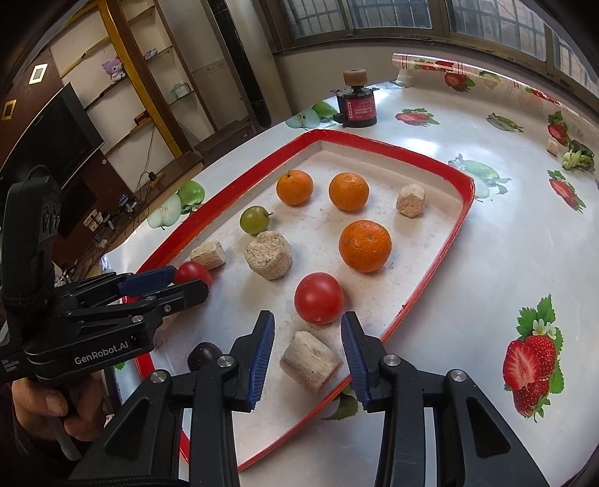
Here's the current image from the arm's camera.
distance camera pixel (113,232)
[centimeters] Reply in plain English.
Estimated at 128.5 cm.

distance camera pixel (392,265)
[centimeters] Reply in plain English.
Estimated at 16.2 cm.

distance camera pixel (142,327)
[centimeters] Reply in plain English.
Estimated at 9.0 cm.

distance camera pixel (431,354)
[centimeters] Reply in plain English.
Estimated at 12.0 cm.

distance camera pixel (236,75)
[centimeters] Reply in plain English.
Estimated at 132.9 cm.

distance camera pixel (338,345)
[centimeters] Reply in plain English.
Estimated at 14.0 cm.

